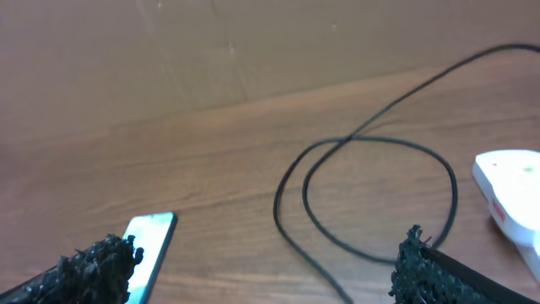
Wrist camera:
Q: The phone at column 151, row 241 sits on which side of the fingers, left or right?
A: Left
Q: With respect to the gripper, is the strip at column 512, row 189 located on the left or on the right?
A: Right
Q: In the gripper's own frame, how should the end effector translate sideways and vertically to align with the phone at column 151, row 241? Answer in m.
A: 0.153 meters left, then 0.184 meters down
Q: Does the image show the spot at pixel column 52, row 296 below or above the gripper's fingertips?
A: Below
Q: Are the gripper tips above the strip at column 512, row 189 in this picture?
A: No
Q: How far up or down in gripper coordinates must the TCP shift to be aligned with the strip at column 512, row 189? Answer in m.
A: 0.051 meters down
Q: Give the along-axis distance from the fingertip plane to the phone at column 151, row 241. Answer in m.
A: Approx. 0.202 meters
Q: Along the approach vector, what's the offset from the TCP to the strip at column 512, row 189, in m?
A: Approx. 0.120 meters
